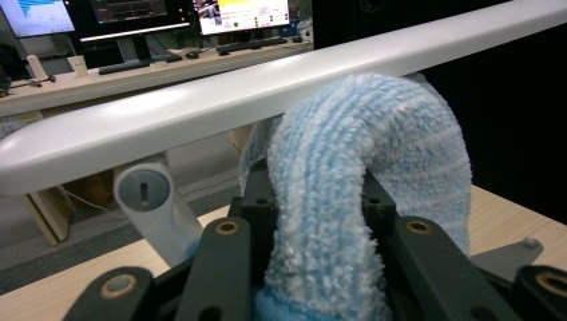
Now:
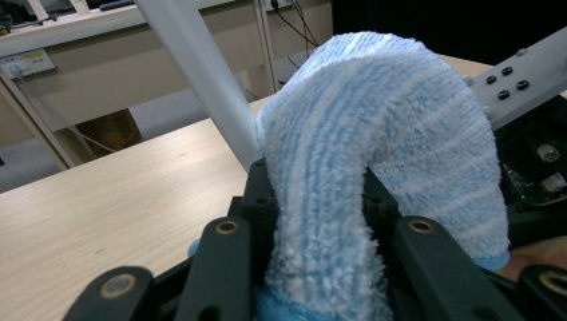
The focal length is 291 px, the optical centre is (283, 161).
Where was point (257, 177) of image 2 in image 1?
on the gripper
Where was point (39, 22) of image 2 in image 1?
[37, 82]
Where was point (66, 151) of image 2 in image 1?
[46, 207]
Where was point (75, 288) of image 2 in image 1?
out of view
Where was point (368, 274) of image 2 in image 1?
moved
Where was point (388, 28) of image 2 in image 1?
hidden
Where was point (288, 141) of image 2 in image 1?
moved
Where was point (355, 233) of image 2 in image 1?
moved
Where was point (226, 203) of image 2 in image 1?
out of view
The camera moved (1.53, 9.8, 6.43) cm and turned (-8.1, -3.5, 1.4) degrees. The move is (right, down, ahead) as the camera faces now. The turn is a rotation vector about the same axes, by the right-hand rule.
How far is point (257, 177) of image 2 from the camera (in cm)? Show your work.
In image 1: it moves with the camera, so can't triangulate
Depth by eye ≈ 9.3 cm
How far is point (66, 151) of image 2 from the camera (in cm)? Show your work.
In image 1: (46, 207)
Lens distortion: small
Without the rotation = (46, 207) rotated by (8.1, 3.5, -1.4) degrees = (78, 170)
Parallax in y = 170 − 151 = 19 px
Pixels from centre = 170 − 161 = 9 px
Depth = (focal length × move down − pixels from centre × move ahead) / parallax = (291 × 9.8 − 9 × 6.43) / 19 = (2851.8 − 57.87) / 19 = 2793.93 / 19 = 147.0 cm
